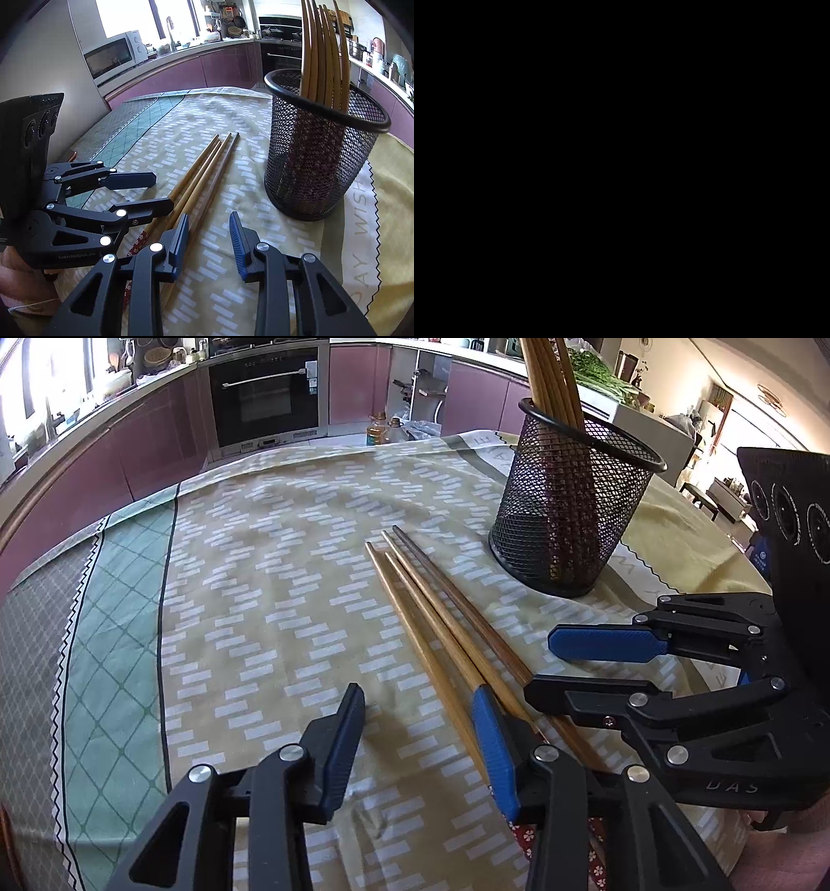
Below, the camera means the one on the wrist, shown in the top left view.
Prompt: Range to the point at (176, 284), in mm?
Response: 99mm

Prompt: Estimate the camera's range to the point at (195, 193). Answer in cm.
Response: 14.3cm

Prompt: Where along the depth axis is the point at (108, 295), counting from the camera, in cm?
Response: 4.1cm

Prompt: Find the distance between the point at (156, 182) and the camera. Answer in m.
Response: 0.169m

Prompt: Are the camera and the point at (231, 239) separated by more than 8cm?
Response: Yep

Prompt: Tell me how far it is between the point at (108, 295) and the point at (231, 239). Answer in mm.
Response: 88mm

